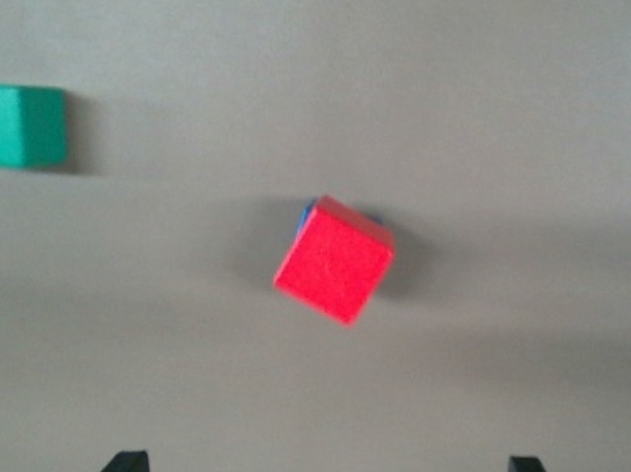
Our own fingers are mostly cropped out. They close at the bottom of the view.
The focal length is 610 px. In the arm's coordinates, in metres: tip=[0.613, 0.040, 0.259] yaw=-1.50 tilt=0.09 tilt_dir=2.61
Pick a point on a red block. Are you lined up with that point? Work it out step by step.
Red block: pixel (342, 254)
Going straight down, the gripper lands at: (369, 293)
Error right in the image ~ -0.015 m
Error up in the image ~ 0.022 m
Image right, in the arm's axes = (cos(yaw), sin(yaw)) = (cos(-1.50), sin(-1.50)) = (0.071, -0.997)
Image up, in the arm's axes = (-sin(yaw), cos(yaw)) = (0.997, 0.071)
Move = error right * image right + error up * image up = -0.015 * (0.071, -0.997) + 0.022 * (0.997, 0.071) = (0.021, 0.017) m
Target = tip + move = (0.613, 0.040) + (0.021, 0.017) = (0.634, 0.057) m
Distance to move = sqrt(0.021**2 + 0.017**2) = 0.027 m
Lined up (within 0.02 m)? 0.027 >= 0.02, so no
